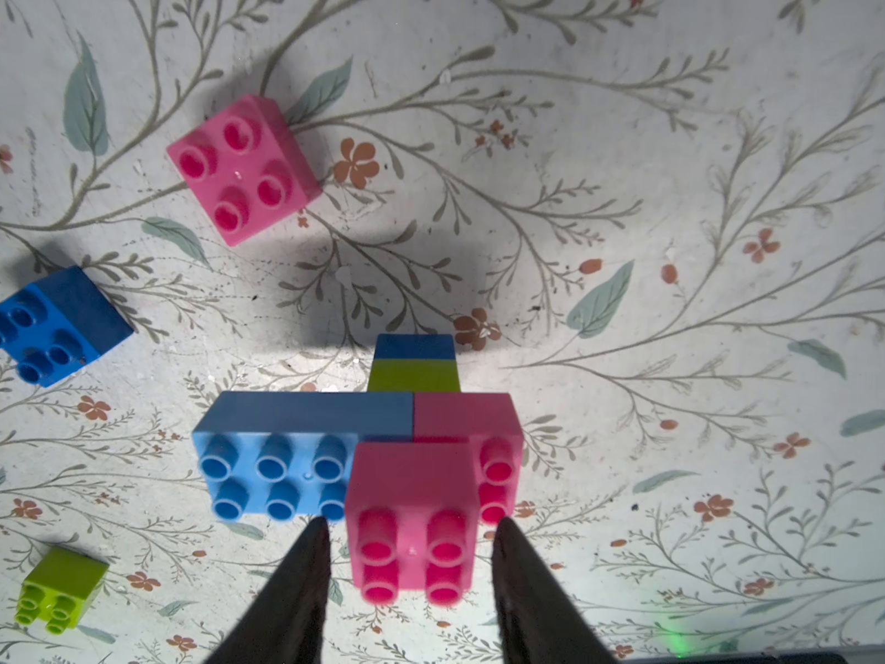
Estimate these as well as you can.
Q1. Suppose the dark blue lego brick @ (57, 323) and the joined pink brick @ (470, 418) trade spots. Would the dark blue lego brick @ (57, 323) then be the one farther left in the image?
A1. no

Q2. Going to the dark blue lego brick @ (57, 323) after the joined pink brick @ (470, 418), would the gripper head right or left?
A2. left

